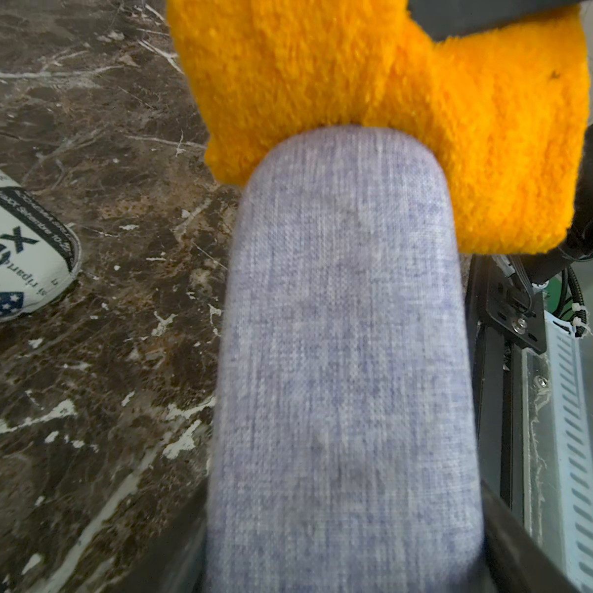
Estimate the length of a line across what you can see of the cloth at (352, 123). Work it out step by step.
Actual size ≈ 10.5 cm
Edges: (204, 120), (585, 130)
Size in pixels = sqrt((585 - 204)^2 + (130 - 120)^2) = 381 px
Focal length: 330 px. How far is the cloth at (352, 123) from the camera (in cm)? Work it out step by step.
Depth = focal length * actual size / size in pixels = 330 * 10.5 / 381 = 9.1 cm
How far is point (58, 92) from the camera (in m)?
0.238
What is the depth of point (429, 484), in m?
0.067
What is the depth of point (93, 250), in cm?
19.0
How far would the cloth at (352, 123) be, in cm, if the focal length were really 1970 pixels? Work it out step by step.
Depth = focal length * actual size / size in pixels = 1970 * 10.5 / 381 = 54.3 cm
